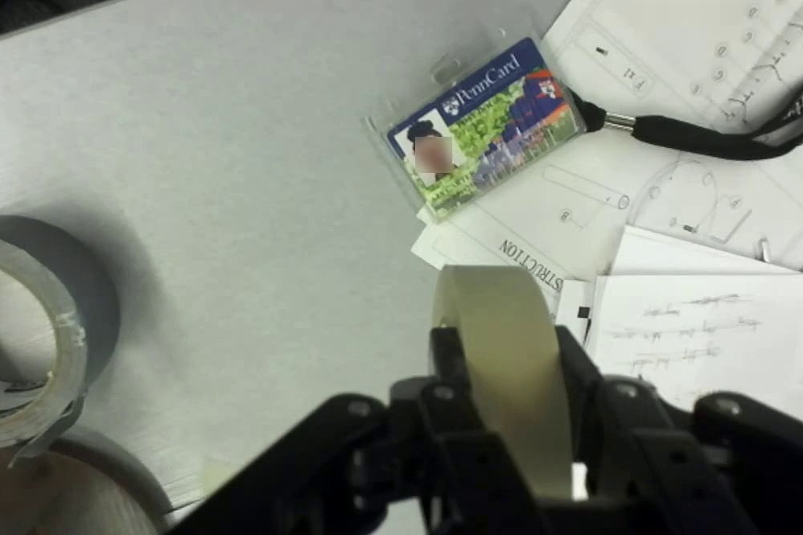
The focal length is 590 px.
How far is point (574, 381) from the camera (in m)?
0.14
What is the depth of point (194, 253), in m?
0.31
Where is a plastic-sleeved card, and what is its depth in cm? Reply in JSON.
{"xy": [501, 119], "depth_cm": 30.1}
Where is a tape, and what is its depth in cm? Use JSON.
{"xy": [491, 304], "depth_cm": 17.1}
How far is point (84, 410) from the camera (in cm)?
32.5
